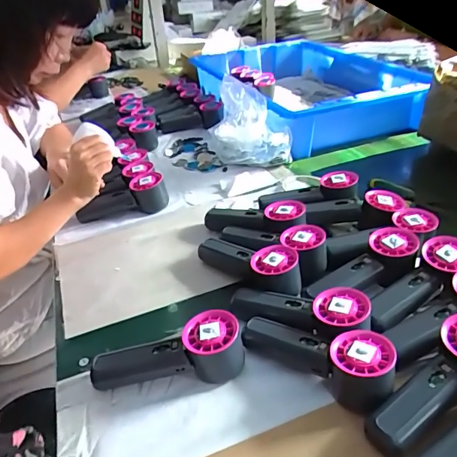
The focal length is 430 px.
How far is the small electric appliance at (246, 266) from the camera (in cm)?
55.5
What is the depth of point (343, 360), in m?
0.402
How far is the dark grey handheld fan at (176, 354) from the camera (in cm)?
44.6
